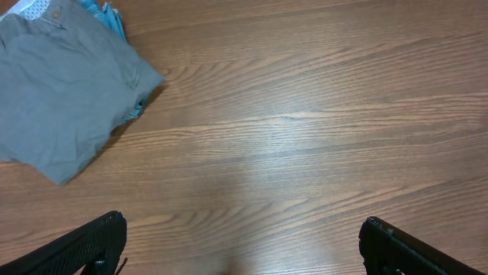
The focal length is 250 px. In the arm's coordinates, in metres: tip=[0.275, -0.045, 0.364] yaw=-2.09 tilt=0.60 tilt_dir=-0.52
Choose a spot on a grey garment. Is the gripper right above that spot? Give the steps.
Grey garment: at (77, 77)
Going straight down, the gripper lands at: (243, 184)
Gap right in the image ≈ -0.275 m
Gap up in the image ≈ 0.173 m
Image right, in the arm's axes = (cos(yaw), sin(yaw)) = (cos(-2.09), sin(-2.09)) = (-0.496, -0.868)
Image up, in the arm's axes = (-sin(yaw), cos(yaw)) = (0.868, -0.496)
Move = gap right · image right + gap up · image up = -0.275 · (-0.496, -0.868) + 0.173 · (0.868, -0.496) = (0.287, 0.153) m
Target = tip + move = (0.275, -0.045) + (0.287, 0.153) = (0.562, 0.108) m
Distance to move = √(0.287² + 0.153²) = 0.325 m
Lined up (within 0.02 m)? 0.325 ≥ 0.02, so no
